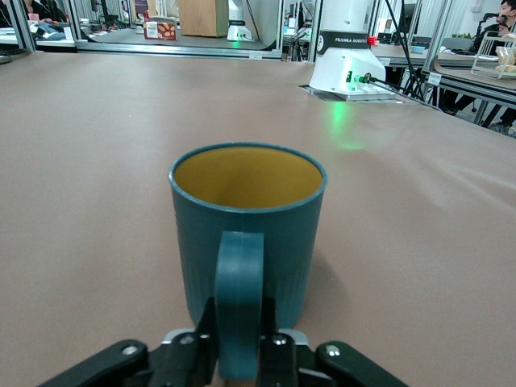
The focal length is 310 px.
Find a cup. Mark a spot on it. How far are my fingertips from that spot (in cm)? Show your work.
Where the fingertips would meet: pixel (240, 315), depth ~ 16.4 cm
Cup: pixel (247, 197), depth ~ 20.7 cm
Forward = object depth - fingertip depth = 20.7 - 16.4 = 4.3 cm
Right of the fingertips ~ 0.2 cm
Down from the fingertips ~ -6.2 cm
Straight-line distance = sqrt(forward**2 + right**2 + down**2) = sqrt(4.3**2 + 0.2**2 + (-6.2)**2) = 7.5 cm
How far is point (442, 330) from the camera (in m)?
0.190
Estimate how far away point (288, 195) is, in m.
0.195
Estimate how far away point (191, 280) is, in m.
0.169
